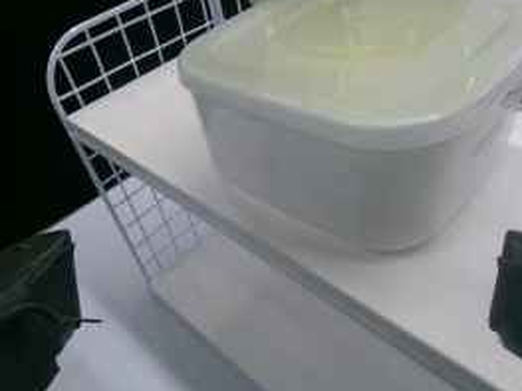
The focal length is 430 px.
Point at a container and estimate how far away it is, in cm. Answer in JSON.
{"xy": [362, 112], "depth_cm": 13.1}
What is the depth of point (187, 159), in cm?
24.0
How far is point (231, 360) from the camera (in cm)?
35.5
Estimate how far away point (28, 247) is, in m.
0.08
